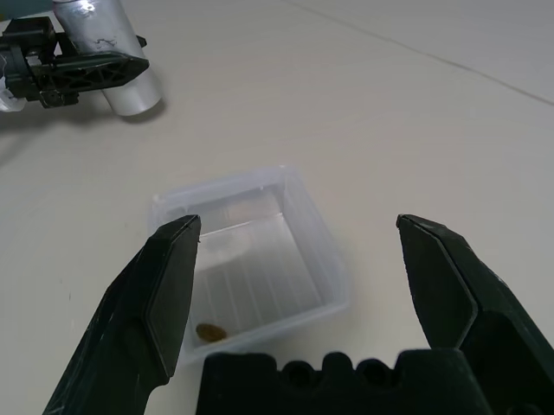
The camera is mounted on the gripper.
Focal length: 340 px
Please report the distance between the lens and the surface at [183, 244].
103 millimeters.
what is distance between the surface at [222, 337] and the surface at [415, 345]
114 millimeters.
Find the depth of the surface at [415, 345].
195 millimeters.
What's the range from the camera to the surface at [222, 337]?
206 millimeters.
What is the depth value of the surface at [25, 63]?
271 millimeters.
